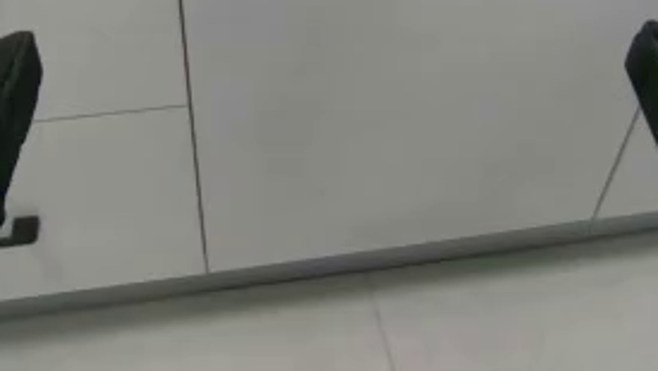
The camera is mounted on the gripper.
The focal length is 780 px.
- distance camera pixel x=125, y=159
Use mm.
= 612
- Pick the farther one: pixel x=293, y=34 or pixel x=178, y=209.
= pixel x=178, y=209
- For this image, determine the depth of pixel x=355, y=209. Use mm.
= 710
